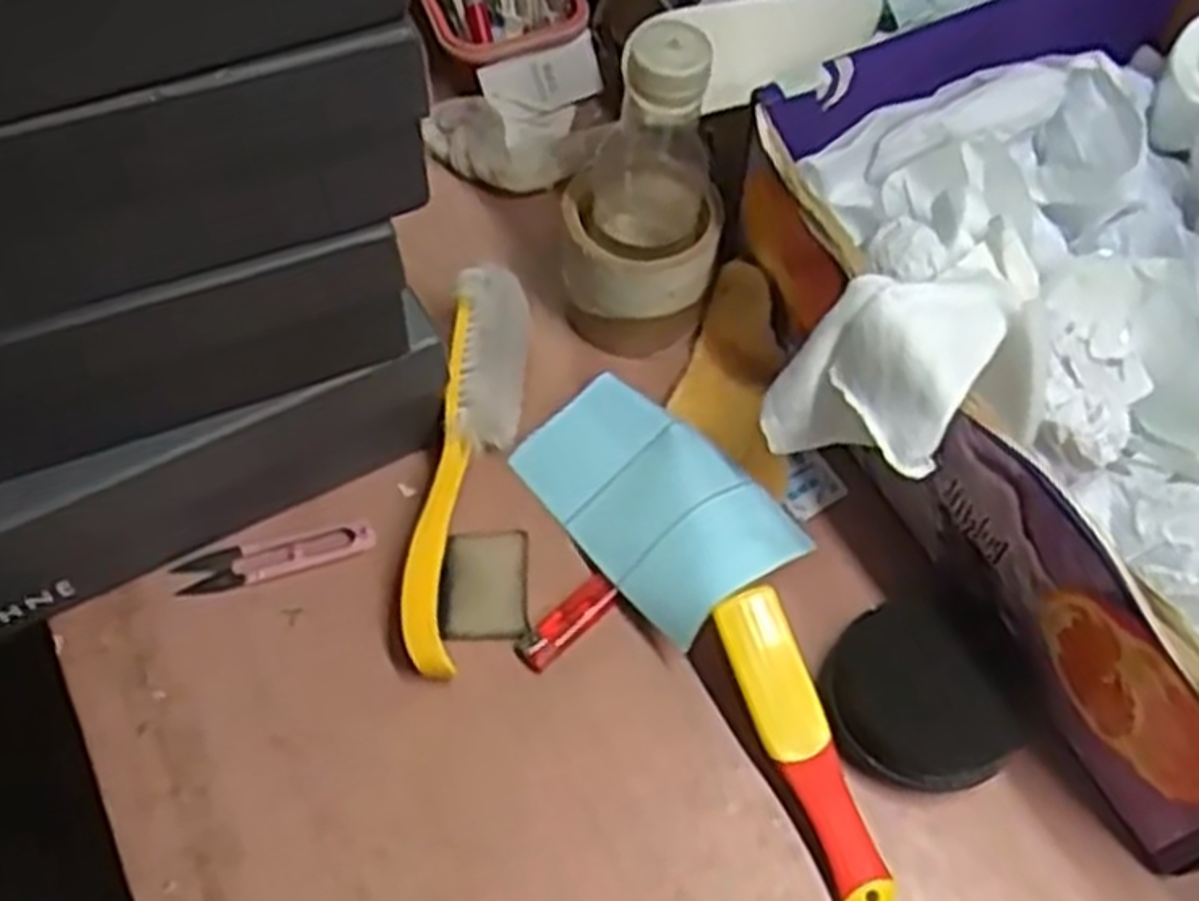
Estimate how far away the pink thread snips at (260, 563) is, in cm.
62.0
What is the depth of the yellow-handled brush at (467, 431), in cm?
62.8
